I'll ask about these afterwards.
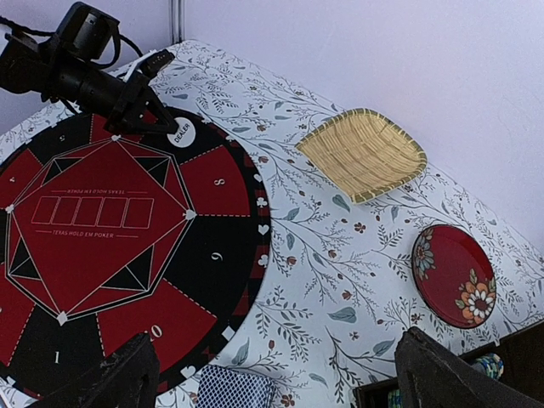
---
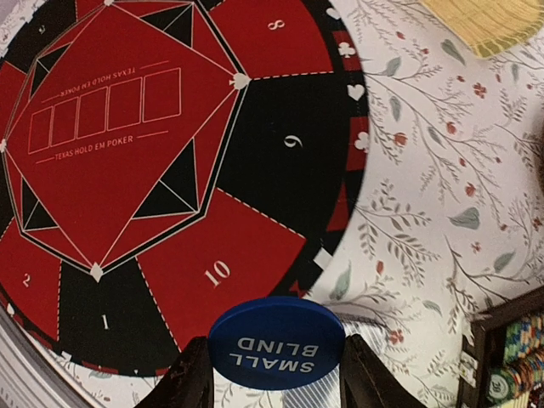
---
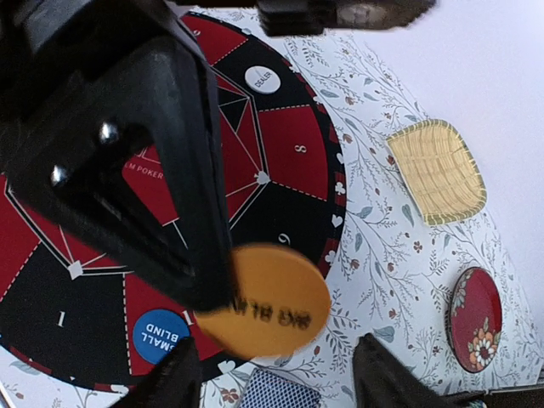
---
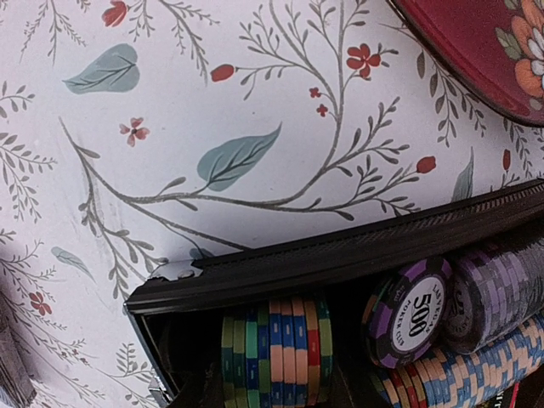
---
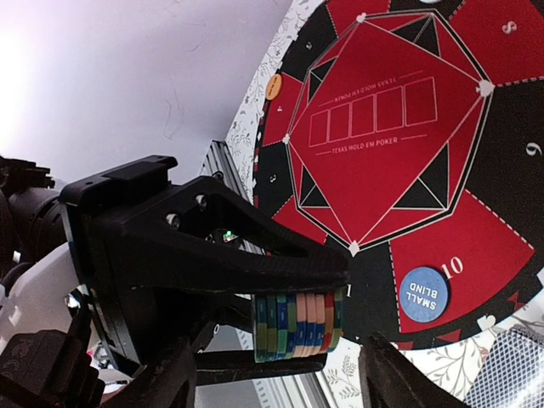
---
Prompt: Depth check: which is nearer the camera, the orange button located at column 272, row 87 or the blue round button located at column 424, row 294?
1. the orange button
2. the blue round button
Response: 2

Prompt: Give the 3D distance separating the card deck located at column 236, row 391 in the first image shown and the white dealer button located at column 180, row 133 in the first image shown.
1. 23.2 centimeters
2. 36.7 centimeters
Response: 2

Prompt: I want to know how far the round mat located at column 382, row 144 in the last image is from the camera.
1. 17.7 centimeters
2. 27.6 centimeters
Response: 2

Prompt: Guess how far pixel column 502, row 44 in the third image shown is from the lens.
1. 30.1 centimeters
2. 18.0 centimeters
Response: 1

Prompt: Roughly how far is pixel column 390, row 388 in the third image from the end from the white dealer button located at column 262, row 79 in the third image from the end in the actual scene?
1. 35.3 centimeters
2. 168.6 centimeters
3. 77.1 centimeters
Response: 1

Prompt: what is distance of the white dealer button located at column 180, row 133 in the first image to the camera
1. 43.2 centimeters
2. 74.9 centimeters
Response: 1

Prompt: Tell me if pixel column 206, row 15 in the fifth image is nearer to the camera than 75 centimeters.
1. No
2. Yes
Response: 2

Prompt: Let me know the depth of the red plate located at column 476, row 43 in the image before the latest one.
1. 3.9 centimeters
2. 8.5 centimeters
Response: 2

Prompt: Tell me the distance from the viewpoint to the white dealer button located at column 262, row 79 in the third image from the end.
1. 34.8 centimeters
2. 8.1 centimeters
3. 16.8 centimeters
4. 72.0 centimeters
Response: 1

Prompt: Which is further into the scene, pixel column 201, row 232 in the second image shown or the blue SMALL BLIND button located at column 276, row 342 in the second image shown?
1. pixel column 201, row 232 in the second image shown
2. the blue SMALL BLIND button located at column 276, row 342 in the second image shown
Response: 1

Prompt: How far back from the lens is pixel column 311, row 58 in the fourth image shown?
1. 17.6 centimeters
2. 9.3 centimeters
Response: 2

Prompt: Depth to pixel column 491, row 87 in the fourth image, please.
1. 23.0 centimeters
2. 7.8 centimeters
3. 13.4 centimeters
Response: 2

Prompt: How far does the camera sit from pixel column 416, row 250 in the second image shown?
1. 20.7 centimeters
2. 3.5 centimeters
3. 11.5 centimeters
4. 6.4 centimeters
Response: 1

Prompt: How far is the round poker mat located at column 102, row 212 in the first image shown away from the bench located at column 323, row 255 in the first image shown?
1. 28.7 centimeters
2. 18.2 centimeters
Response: 1

